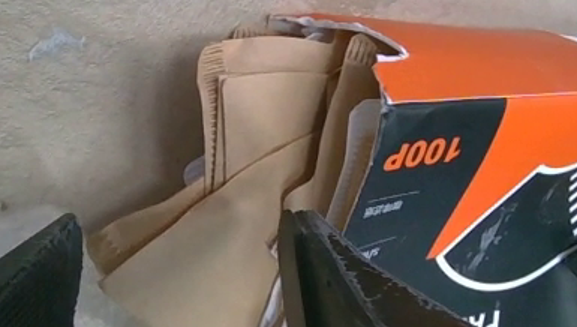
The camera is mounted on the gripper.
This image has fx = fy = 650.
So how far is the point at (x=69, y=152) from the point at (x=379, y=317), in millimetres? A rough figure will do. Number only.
95

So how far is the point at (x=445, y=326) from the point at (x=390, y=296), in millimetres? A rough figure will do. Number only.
11

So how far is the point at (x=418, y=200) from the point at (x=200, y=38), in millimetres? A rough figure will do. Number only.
70

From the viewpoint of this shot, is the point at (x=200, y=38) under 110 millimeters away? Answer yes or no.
no

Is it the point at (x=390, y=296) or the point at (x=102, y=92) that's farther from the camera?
point at (x=102, y=92)

